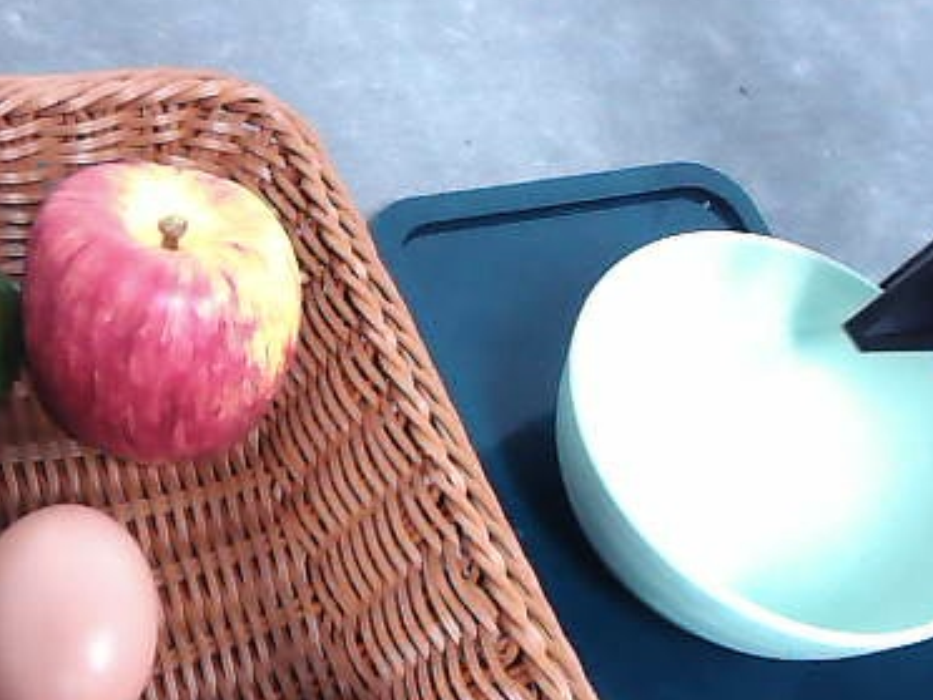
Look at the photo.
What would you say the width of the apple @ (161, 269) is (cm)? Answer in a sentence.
For the apple @ (161, 269), the width is 6.8 cm.
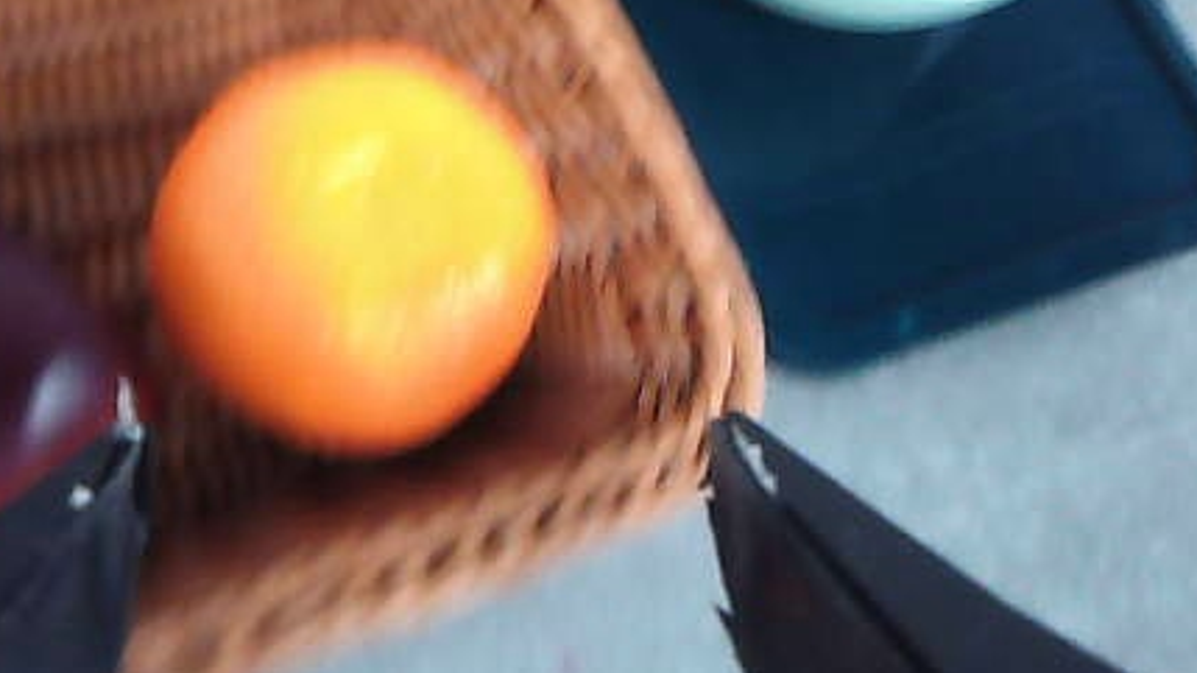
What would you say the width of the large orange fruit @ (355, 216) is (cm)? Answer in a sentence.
For the large orange fruit @ (355, 216), the width is 7.5 cm.
